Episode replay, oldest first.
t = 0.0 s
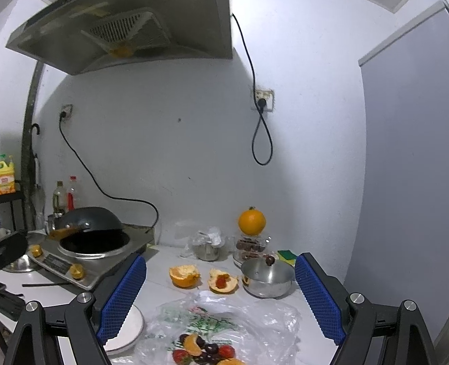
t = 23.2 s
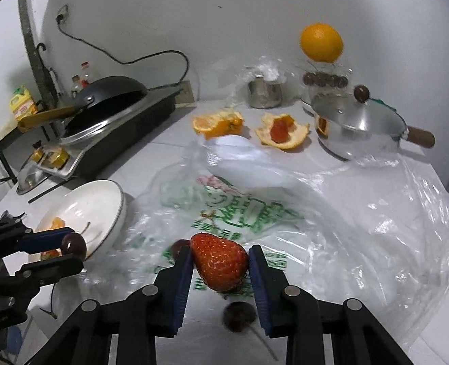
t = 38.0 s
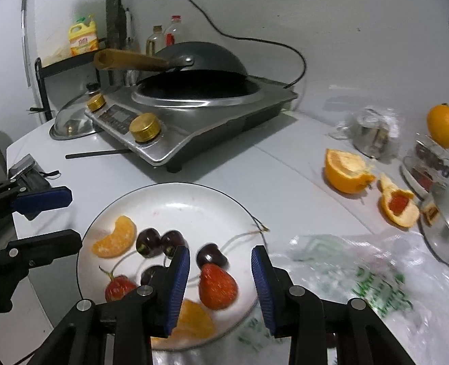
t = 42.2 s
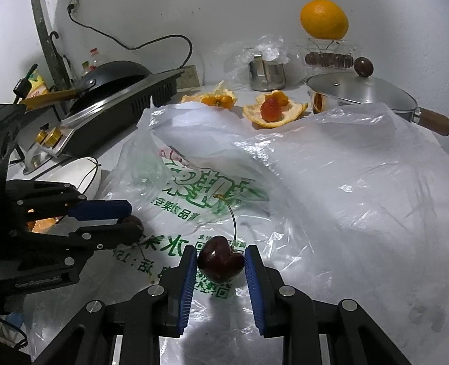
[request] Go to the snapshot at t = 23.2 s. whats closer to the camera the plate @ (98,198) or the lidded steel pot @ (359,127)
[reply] lidded steel pot
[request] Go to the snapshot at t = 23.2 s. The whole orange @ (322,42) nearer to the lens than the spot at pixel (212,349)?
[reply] No.
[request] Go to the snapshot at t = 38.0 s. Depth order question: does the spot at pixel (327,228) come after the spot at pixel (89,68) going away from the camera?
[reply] No.
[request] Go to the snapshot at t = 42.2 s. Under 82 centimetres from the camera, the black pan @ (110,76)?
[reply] Yes.
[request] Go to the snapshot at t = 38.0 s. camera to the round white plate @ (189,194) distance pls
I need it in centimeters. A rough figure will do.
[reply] 25
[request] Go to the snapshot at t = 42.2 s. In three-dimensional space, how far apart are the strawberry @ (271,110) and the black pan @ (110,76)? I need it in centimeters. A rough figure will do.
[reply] 46
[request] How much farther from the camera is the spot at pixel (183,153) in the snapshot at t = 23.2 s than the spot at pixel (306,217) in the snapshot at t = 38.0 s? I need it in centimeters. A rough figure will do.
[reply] 12
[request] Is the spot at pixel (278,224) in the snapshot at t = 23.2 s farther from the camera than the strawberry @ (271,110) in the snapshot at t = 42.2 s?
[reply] No.
